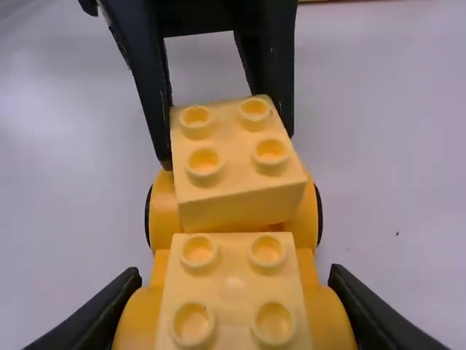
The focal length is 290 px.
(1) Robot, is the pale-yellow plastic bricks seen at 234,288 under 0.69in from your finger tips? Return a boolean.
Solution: False
